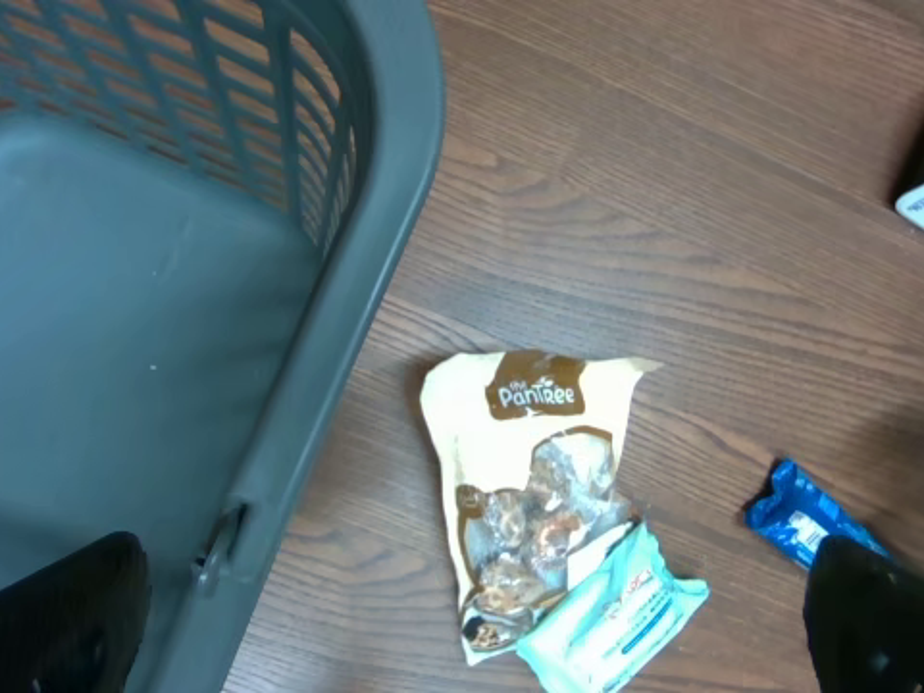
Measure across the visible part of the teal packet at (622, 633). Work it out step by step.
Actual size ≈ 6.9 cm
Endpoints: (576, 587), (648, 659)
Size in the image = √((648 − 576)² + (659 − 587)²) = 102 px
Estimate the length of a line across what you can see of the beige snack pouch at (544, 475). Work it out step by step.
Actual size ≈ 17.1 cm
Endpoints: (537, 352), (552, 608)
Size in the image = √((552 − 537)² + (608 − 352)²) = 256 px
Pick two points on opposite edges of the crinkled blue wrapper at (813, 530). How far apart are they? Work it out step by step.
Actual size ≈ 5.1 cm
Endpoints: (790, 556), (837, 505)
Size in the image = √((837 − 790)² + (556 − 505)²) = 69 px
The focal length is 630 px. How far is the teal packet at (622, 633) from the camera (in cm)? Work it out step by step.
Depth = focal length × actual size ÷ size in the image = 630 × 6.9 ÷ 102 = 42.6 cm
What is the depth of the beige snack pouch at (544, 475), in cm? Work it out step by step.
Depth = focal length × actual size ÷ size in the image = 630 × 17.1 ÷ 256 = 42.1 cm
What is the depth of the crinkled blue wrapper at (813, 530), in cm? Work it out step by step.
Depth = focal length × actual size ÷ size in the image = 630 × 5.1 ÷ 69 = 46.6 cm
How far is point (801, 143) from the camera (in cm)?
49.0
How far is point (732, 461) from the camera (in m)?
0.467
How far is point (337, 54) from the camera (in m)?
0.173
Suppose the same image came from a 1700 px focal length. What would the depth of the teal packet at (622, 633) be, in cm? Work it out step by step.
Depth = focal length × actual size ÷ size in the image = 1700 × 6.9 ÷ 102 = 115.0 cm
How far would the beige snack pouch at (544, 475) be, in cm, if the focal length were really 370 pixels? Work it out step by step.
Depth = focal length × actual size ÷ size in the image = 370 × 17.1 ÷ 256 = 24.7 cm
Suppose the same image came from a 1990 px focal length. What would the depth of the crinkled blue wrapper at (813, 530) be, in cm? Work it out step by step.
Depth = focal length × actual size ÷ size in the image = 1990 × 5.1 ÷ 69 = 147.1 cm
